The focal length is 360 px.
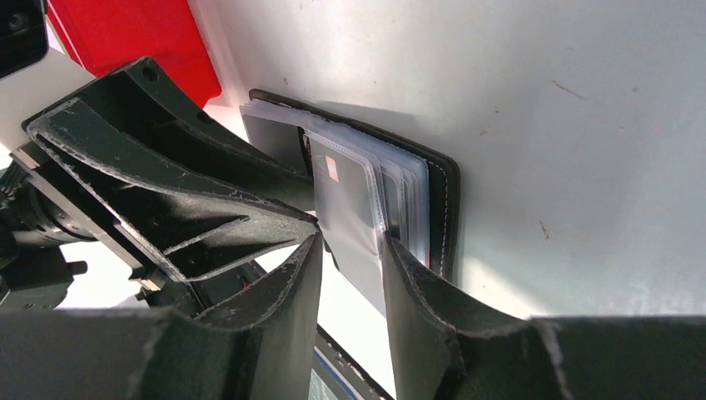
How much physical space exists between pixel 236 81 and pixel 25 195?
13.7 centimetres

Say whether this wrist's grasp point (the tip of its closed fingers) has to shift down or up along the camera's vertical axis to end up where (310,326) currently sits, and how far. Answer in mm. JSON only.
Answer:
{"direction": "down", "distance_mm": 21}

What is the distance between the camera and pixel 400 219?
140mm

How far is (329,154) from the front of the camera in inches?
6.29

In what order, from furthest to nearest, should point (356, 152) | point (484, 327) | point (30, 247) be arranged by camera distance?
point (30, 247) > point (356, 152) > point (484, 327)

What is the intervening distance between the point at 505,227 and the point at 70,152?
16.7cm

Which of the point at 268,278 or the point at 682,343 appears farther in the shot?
the point at 268,278

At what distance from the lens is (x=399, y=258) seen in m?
0.11

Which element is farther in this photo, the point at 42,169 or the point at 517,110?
the point at 42,169

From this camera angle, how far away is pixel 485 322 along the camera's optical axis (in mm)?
65

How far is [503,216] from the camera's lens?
11.4 cm

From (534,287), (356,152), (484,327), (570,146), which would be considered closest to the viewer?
(484,327)

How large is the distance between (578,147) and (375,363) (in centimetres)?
24.6

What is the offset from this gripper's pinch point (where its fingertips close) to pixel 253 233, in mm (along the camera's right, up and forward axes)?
(-50, 0, 32)

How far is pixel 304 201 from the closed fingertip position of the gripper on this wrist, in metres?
0.06

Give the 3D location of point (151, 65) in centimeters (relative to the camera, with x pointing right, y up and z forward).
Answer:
(-10.5, 6.9, 18.3)

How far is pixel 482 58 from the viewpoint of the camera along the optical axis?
9.6 cm

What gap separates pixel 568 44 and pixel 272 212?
13.1cm

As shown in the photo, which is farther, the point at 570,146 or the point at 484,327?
the point at 570,146

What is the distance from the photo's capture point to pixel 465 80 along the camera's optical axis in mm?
103

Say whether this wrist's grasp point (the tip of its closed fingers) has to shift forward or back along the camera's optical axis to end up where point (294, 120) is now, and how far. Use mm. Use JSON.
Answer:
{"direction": "forward", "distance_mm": 31}

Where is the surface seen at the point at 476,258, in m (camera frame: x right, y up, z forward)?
(0.045, -0.022, 0.133)

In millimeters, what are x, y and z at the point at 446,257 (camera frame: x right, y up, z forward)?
(35, -22, 139)

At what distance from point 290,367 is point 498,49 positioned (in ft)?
0.30

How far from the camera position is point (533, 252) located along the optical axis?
0.365ft

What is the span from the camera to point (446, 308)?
0.247 ft

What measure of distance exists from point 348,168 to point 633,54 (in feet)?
0.33
